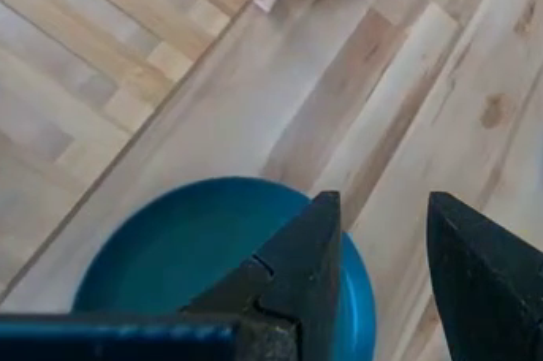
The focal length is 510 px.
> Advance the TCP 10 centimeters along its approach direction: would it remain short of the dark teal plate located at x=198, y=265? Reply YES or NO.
YES
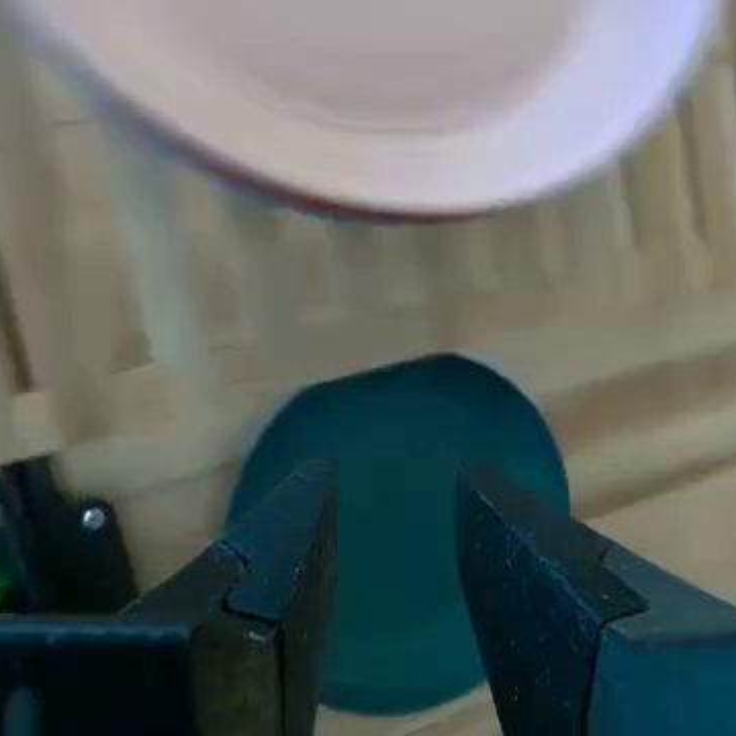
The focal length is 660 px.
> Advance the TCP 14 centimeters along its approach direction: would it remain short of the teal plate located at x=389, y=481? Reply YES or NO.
YES
